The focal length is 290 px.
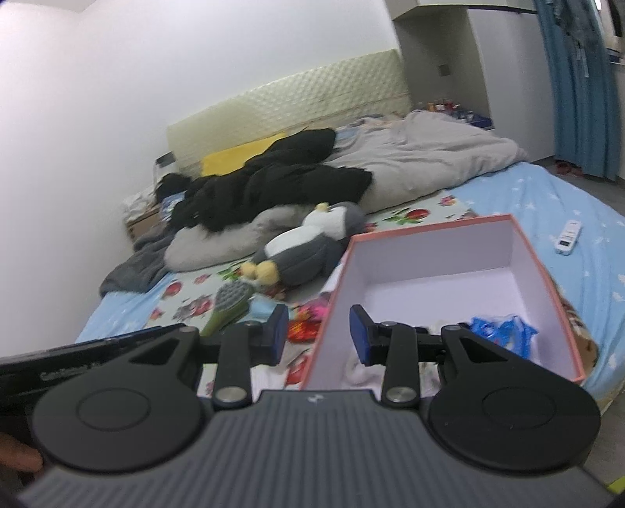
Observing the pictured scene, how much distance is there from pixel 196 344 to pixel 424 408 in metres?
0.075

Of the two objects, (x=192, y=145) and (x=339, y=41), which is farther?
(x=192, y=145)

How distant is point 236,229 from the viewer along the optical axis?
919 millimetres

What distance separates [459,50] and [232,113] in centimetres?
172.6

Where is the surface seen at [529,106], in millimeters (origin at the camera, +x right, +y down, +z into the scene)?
(1573, -1008, 1540)

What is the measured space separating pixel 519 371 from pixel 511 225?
47.3cm

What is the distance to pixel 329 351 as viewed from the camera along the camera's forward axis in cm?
37.7

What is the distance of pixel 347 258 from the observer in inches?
19.53

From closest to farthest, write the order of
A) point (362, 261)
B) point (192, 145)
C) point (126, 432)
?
point (126, 432), point (362, 261), point (192, 145)

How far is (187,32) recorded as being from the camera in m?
1.608

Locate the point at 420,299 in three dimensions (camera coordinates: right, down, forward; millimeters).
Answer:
(191, 104, 508)

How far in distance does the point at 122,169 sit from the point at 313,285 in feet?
6.541

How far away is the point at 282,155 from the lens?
1.017 metres

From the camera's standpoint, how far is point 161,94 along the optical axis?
71.52 inches

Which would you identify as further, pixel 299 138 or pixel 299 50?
pixel 299 50

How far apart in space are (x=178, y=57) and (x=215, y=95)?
466 mm

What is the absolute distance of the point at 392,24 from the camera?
1.631 metres

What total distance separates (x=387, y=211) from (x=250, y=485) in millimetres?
837

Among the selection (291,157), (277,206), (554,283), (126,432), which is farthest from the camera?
(291,157)

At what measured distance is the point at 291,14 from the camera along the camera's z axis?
163.1 cm

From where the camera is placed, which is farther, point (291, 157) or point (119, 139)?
point (119, 139)

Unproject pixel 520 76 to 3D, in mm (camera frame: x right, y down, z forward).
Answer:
(1447, -1184, 1428)

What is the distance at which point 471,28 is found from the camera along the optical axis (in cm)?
128.7
